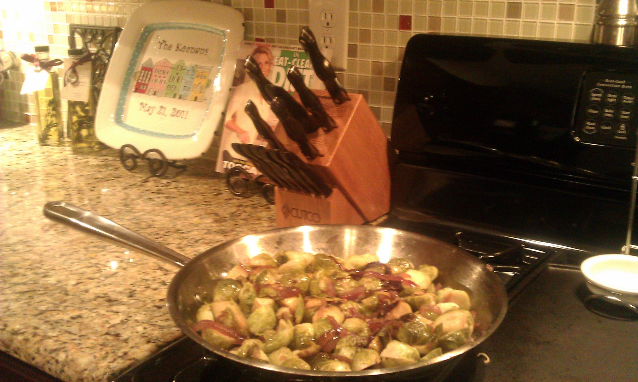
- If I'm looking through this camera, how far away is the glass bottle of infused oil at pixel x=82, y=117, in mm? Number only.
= 1739
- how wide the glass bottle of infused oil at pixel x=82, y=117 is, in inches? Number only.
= 2.2
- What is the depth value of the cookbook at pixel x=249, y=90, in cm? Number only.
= 152.4
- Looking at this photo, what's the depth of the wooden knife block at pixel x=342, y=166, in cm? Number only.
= 124.5
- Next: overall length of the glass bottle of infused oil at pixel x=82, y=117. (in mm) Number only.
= 214
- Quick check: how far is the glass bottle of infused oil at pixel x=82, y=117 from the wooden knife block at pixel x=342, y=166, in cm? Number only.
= 72.7
